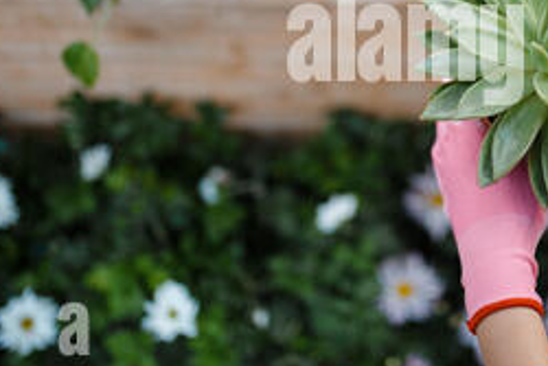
[request] Tell me the distance between the camera and the pink gardening glove seen at 489,224. Answer in centimetres. A rough figure will do.
[reply] around 72 centimetres
